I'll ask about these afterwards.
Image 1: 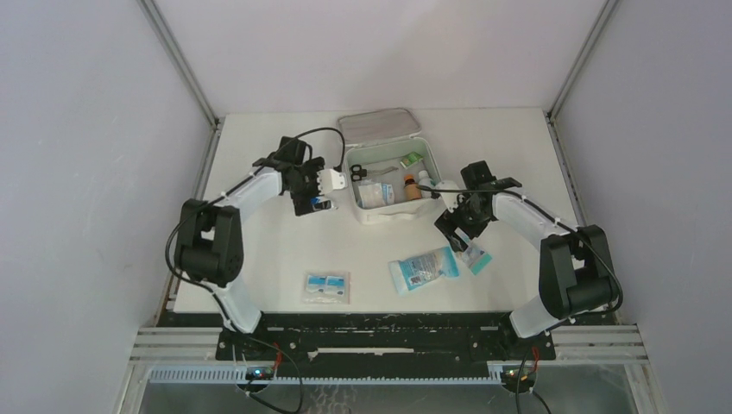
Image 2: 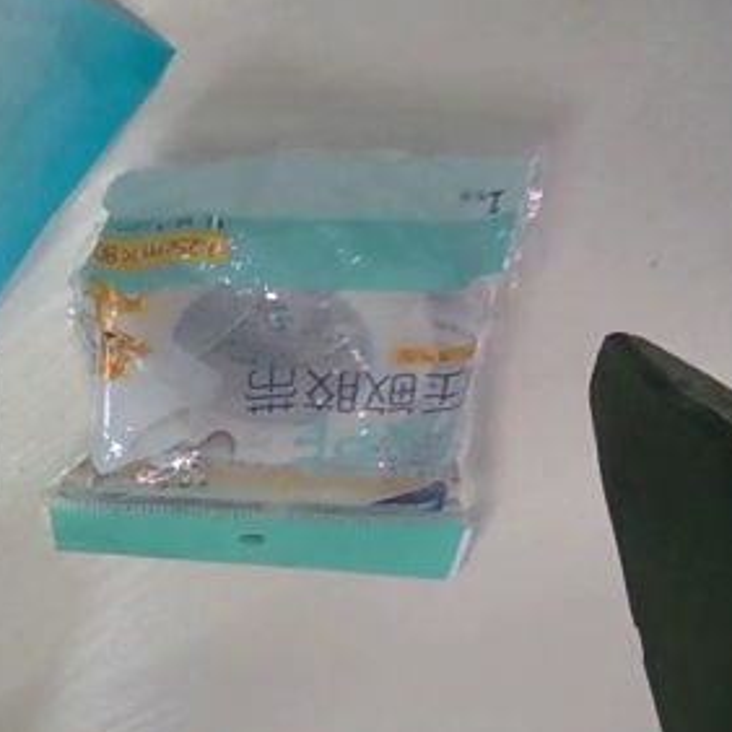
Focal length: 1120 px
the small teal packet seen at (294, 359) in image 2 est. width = 0.063 m
